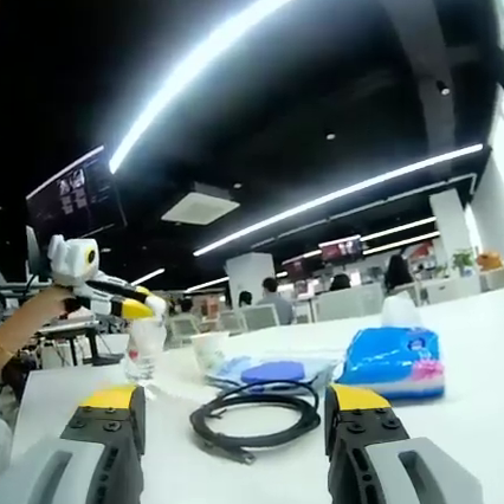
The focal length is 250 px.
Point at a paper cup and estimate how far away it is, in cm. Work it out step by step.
Position in the image: (208, 344)
Endpoints: (194, 352), (224, 352)
Span in the image = 224 - 194 = 30 px
Physical span ~ 5.4 cm
Distance from the camera = focal length * physical span / span in the image = 250 * 5.4 / 30 = 45.0 cm
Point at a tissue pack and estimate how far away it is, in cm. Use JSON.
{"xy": [392, 361], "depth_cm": 20.6}
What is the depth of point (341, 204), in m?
4.610
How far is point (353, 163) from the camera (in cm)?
346.0
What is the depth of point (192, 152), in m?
2.976
